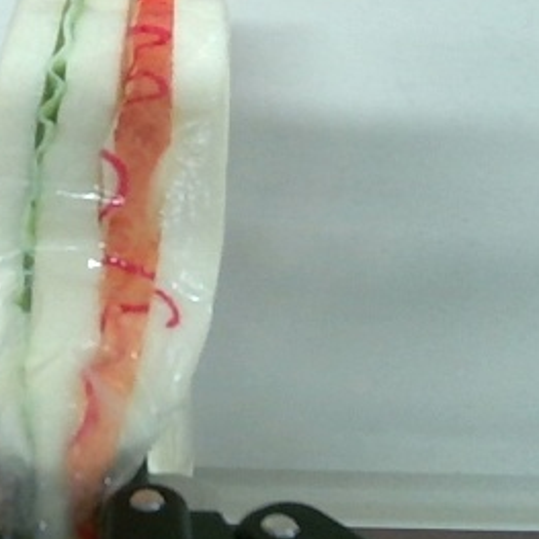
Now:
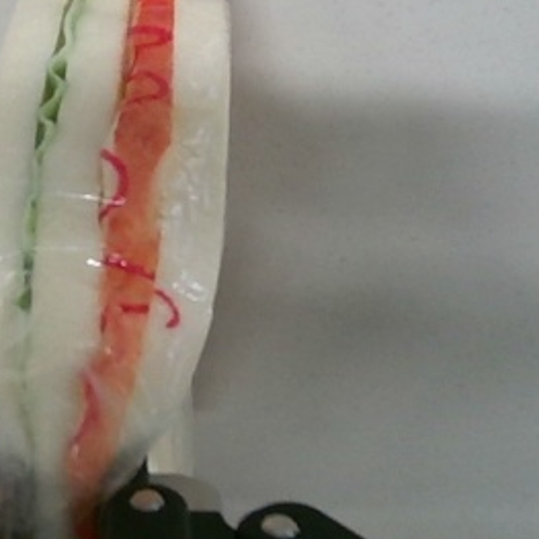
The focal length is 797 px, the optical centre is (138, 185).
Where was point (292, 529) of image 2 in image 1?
on the gripper
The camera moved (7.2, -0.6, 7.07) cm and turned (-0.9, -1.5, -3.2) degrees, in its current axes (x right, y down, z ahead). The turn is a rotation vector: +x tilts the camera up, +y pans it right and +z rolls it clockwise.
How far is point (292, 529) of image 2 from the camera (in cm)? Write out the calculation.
Match in image 1: it moves with the camera, so can't triangulate
Depth ≈ 10.8 cm
